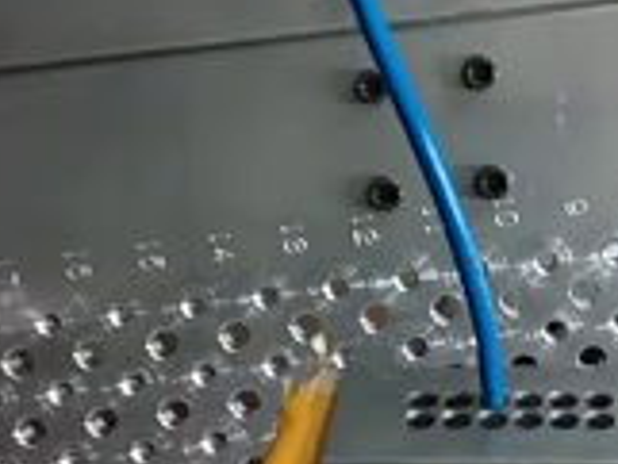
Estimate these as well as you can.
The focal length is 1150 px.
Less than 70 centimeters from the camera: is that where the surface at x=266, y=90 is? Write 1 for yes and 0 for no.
1
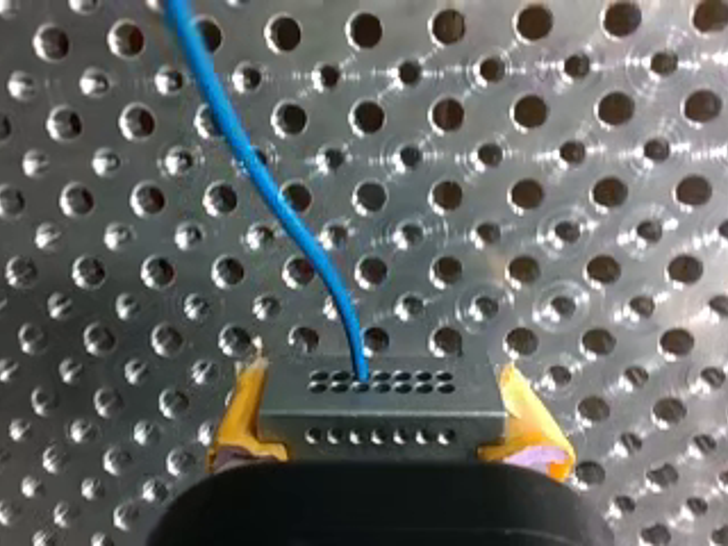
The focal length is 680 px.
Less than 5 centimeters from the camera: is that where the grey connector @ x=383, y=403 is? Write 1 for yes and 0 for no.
0
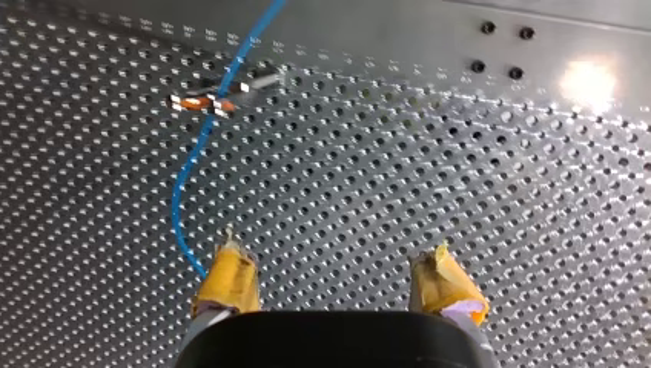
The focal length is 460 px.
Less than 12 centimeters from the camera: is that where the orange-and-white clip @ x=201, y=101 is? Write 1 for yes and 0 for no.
0
